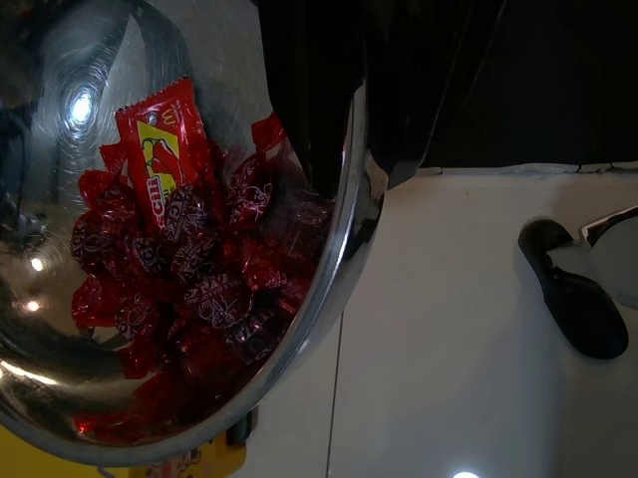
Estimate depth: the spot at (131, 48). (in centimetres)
15.7 centimetres.

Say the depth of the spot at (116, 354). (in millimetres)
Somewhere near 148 millimetres.

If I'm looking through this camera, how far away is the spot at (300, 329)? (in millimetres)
About 79 millimetres from the camera.

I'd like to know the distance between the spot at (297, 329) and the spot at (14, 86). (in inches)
Looks like 6.4 inches.

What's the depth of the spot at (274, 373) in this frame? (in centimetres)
It's roughly 8.2 centimetres from the lens.

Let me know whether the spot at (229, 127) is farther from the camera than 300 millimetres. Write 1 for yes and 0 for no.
0

